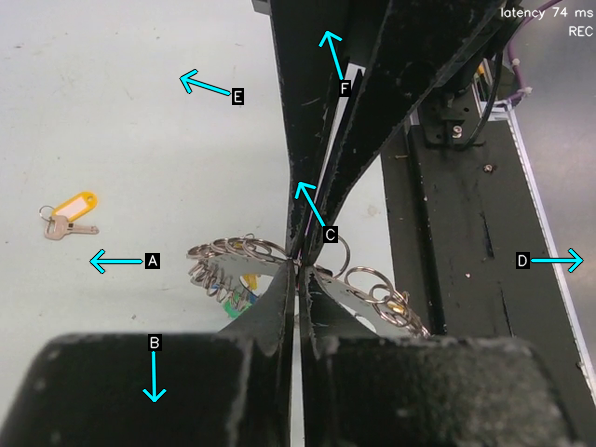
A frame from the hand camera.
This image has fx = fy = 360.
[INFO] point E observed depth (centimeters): 46.2
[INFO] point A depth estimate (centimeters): 36.5
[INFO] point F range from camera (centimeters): 8.7
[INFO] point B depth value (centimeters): 3.1
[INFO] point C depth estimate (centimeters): 11.9
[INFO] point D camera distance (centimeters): 36.9
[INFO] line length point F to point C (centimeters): 4.7
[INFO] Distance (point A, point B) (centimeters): 38.9
